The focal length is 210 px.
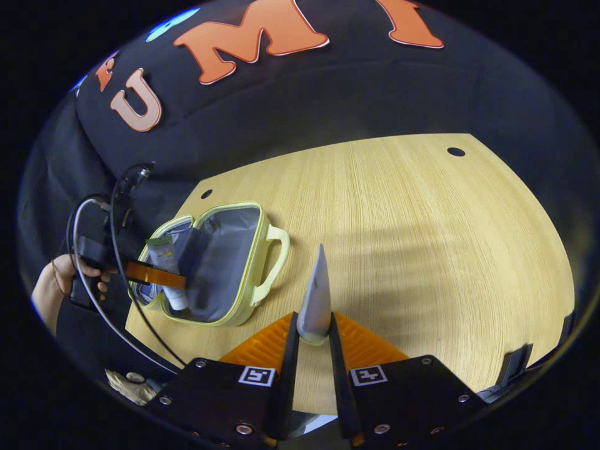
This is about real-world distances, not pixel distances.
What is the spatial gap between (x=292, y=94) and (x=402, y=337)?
631mm

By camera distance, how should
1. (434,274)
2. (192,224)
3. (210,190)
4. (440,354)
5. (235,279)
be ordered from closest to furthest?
(440,354) → (434,274) → (235,279) → (192,224) → (210,190)

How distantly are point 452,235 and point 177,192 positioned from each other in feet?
3.25

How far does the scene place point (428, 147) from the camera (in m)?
0.46

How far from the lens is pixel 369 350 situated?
0.274 ft

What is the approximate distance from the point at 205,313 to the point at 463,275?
0.48m

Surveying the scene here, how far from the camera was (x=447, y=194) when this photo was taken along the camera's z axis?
1.120 feet

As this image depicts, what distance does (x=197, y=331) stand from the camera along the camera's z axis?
1.059 feet

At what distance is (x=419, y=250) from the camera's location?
11.53 inches

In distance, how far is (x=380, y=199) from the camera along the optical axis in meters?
0.40

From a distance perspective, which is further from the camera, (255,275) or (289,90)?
(289,90)

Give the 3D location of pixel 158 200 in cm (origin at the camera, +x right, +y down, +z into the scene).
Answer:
(-66.1, -13.2, 75.9)

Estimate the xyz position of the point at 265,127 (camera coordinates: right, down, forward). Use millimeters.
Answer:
(-106, -334, 537)

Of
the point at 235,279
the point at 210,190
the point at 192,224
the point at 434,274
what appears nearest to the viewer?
the point at 434,274

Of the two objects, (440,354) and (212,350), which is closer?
(440,354)

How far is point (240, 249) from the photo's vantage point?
421 millimetres

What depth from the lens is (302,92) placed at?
1.367 feet

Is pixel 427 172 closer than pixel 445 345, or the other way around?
pixel 445 345

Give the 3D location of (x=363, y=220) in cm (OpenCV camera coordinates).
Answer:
(12.3, -0.9, 37.7)

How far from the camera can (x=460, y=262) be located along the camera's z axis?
0.25 metres

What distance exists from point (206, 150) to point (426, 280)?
75.4 centimetres

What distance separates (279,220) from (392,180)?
0.932ft

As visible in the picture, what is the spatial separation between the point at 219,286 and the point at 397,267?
340 millimetres
